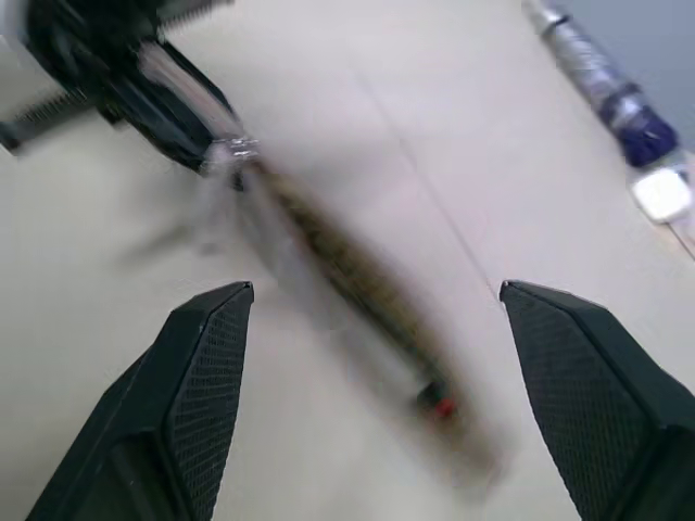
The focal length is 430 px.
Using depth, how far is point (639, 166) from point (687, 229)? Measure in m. That's roughly 0.091 m.
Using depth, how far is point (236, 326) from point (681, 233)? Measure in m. That's roughly 0.549 m.
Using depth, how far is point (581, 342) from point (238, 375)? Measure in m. That's roughly 0.067 m.
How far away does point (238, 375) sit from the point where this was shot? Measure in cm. It's roughly 9.3 cm from the lens.
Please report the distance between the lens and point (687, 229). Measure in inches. That's 18.3 in.
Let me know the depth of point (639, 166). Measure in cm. About 50.2 cm.
